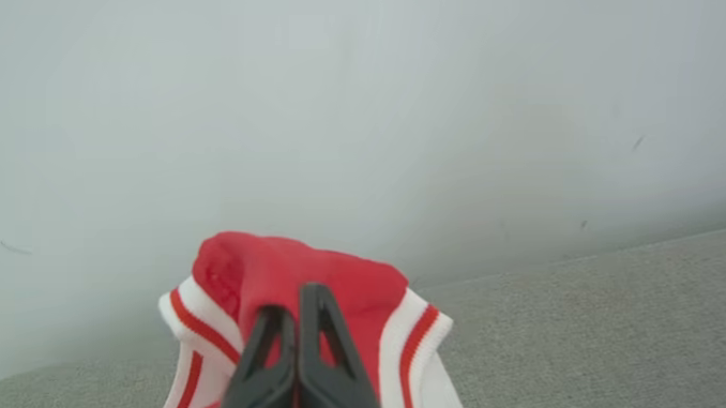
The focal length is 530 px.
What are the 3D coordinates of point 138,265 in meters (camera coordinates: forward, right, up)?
(0.414, -0.187, -0.050)

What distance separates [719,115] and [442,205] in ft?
0.828

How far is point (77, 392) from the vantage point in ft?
1.099

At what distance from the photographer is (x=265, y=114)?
378mm

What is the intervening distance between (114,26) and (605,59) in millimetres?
356

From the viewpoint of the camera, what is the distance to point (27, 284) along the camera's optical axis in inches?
15.46

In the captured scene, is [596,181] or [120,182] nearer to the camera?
[120,182]

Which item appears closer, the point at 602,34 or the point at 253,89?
the point at 253,89

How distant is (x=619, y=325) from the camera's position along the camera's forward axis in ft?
1.204

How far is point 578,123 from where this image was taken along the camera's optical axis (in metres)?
0.461

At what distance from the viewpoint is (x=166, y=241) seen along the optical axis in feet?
1.347

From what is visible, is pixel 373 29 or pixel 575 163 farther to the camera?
pixel 575 163

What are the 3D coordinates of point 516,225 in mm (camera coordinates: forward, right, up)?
(505, 138, -21)

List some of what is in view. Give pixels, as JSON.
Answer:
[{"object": "garment", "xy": [290, 269]}]

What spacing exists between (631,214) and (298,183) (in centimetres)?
32.9

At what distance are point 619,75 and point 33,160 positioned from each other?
447 mm

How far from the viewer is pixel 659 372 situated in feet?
1.088

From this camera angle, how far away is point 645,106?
0.471m
